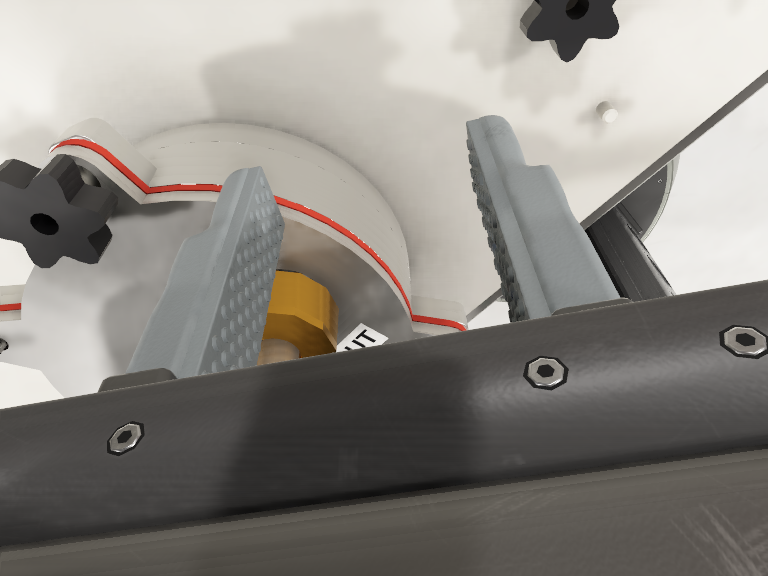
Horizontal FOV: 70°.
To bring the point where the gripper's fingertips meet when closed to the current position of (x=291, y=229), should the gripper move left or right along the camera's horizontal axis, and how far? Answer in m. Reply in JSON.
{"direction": "left", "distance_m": 0.032}

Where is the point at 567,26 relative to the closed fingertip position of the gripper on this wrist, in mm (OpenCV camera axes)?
(74, -68, 57)

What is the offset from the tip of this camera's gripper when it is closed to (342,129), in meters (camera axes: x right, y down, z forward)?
(-0.016, -0.044, 0.108)

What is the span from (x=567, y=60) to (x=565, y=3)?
0.02 meters

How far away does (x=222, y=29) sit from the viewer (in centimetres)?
22.8

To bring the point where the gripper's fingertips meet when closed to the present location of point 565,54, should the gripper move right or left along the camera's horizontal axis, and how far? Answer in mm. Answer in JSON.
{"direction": "right", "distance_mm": 75}

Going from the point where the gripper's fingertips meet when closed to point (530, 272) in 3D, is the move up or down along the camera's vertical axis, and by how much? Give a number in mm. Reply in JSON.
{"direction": "down", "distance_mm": 28}

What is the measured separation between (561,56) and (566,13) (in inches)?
0.63

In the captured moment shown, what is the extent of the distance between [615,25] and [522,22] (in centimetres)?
3.5

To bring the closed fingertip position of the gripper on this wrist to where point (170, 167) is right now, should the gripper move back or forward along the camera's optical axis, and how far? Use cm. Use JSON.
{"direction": "forward", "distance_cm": 7.1}

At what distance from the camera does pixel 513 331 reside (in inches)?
2.58

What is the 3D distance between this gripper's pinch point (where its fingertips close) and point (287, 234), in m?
0.07

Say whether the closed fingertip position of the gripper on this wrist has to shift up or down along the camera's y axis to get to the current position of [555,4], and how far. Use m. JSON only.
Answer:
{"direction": "up", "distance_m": 0.074}

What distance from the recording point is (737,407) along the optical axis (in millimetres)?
52

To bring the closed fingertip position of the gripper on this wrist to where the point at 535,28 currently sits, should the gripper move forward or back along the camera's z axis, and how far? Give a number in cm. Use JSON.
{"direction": "forward", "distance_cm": 5.7}

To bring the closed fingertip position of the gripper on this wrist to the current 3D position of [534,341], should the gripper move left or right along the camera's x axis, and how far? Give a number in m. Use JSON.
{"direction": "right", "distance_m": 0.022}

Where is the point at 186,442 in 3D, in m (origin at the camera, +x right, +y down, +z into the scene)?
(-0.023, 0.018, 0.064)

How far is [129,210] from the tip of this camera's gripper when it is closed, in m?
0.11

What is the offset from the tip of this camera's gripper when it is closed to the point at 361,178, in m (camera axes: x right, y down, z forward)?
(-0.007, -0.023, 0.117)

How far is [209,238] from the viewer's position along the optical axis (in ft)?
0.40
